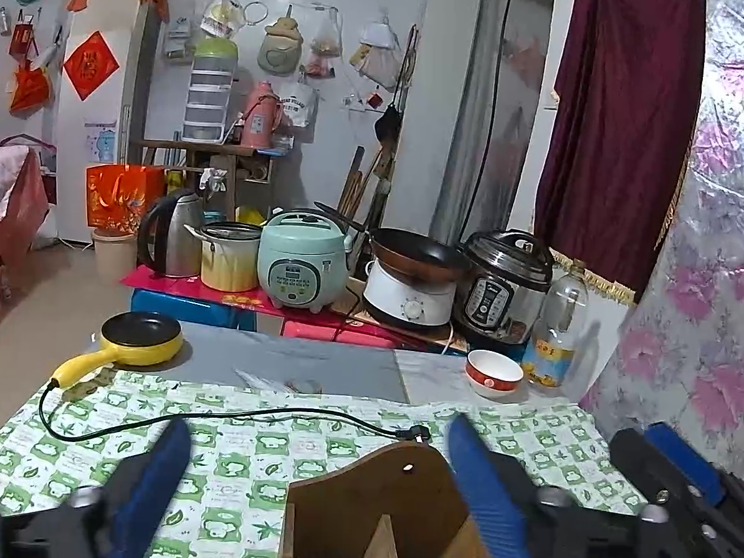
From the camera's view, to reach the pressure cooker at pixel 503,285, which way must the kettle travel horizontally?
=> right
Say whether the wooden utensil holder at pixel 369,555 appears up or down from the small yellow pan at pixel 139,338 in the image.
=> down
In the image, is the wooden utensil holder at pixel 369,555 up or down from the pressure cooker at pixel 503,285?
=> down
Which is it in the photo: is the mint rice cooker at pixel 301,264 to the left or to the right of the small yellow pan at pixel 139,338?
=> right
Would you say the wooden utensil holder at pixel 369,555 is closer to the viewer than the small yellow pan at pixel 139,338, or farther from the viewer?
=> closer
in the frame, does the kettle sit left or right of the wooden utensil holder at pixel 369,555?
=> left
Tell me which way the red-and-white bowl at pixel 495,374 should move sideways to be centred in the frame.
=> left
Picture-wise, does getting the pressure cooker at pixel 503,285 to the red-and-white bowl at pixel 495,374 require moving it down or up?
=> down
